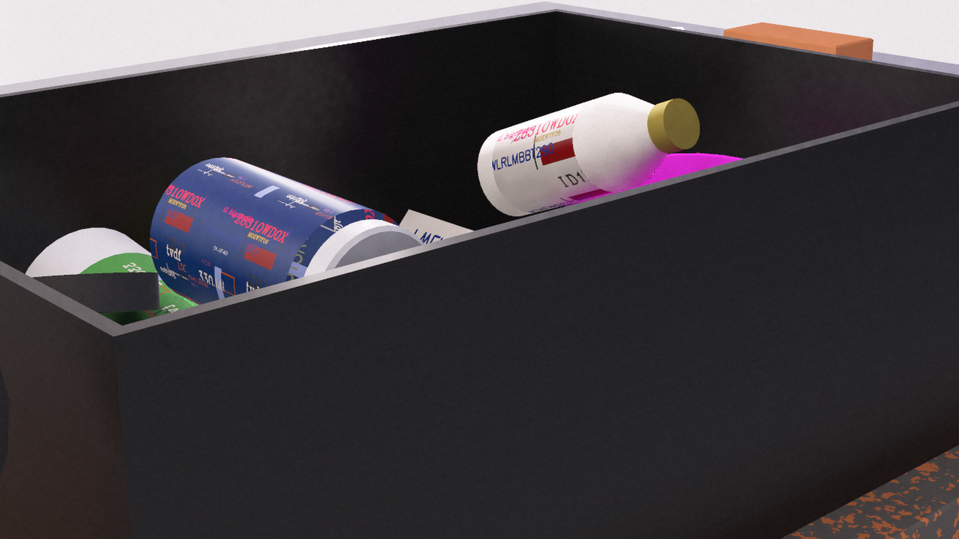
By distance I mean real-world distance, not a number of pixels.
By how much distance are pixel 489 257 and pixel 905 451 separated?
0.382 meters

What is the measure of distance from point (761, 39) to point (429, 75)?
7.862ft

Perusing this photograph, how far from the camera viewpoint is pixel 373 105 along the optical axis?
1.070 metres

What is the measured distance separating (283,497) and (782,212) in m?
0.308

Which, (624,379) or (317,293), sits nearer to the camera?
(317,293)

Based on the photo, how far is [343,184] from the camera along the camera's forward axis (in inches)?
42.09

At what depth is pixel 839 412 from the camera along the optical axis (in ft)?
2.749

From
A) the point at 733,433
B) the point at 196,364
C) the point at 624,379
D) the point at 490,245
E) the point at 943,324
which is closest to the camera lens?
the point at 196,364

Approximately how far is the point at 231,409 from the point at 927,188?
45.4cm

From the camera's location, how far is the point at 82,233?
885mm

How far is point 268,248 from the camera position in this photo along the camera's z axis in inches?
25.35

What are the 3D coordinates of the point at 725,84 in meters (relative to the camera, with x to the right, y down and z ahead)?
(0.172, -0.129, 1.057)

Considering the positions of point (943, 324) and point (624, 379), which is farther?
point (943, 324)

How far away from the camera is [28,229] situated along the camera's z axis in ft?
3.007

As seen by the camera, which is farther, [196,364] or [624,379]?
[624,379]

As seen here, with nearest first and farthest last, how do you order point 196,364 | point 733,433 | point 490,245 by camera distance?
1. point 196,364
2. point 490,245
3. point 733,433

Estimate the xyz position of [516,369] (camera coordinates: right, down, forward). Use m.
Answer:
(0.016, 0.043, 0.656)

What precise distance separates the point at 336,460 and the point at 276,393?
45 mm

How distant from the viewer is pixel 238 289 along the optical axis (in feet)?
2.157

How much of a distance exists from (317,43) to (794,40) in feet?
10.743

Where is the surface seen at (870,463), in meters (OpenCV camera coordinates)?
(0.225, 0.112, 0.873)

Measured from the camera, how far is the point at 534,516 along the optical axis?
27.04 inches

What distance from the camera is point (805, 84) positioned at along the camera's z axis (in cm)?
100.6
